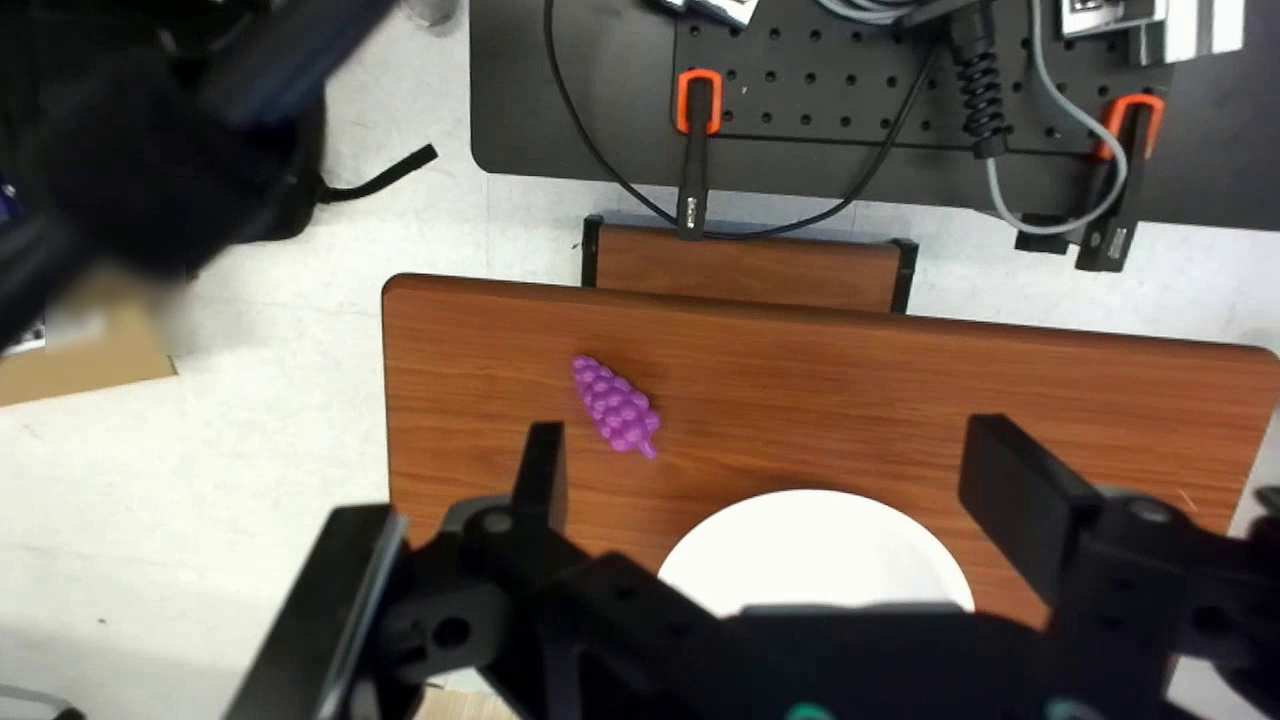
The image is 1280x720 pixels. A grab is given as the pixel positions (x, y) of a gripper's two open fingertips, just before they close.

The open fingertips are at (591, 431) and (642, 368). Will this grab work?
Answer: Yes

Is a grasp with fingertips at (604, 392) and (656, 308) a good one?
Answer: No

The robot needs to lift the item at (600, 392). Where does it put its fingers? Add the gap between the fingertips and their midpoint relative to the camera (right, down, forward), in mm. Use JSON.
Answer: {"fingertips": [[582, 428], [656, 371]], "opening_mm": 69, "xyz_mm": [-15, 27, 510]}

